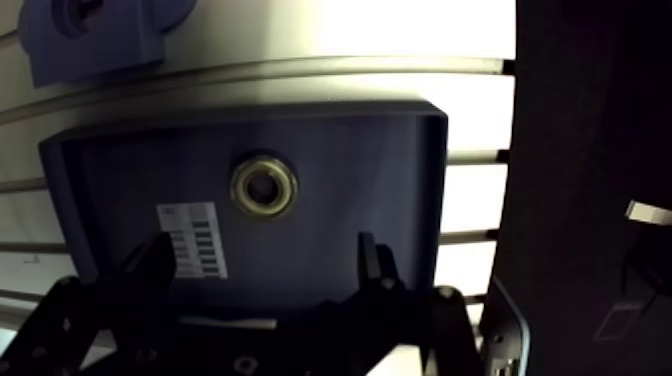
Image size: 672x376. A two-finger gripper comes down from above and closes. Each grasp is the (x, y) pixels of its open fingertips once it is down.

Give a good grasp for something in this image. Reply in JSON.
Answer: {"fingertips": [[216, 163], [315, 205]]}

